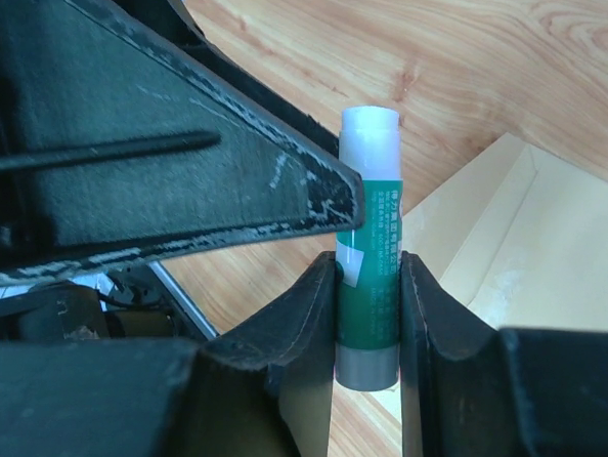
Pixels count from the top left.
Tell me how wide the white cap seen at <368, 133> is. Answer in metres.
Approximately 0.016 metres

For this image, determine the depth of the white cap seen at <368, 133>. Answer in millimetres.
Approximately 119 millimetres

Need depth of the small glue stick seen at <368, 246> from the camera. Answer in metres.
Approximately 0.120 metres

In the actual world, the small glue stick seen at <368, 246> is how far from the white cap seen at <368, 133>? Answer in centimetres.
Approximately 3.1 centimetres

